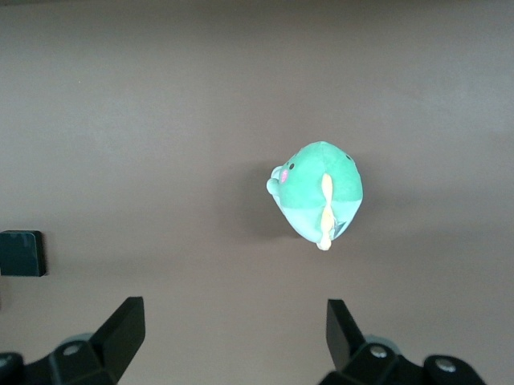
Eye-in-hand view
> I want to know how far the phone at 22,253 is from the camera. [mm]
555 mm
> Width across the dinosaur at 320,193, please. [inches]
4.3 in
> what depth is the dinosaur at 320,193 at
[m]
0.357 m
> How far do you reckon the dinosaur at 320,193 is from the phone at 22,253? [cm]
54.6 cm
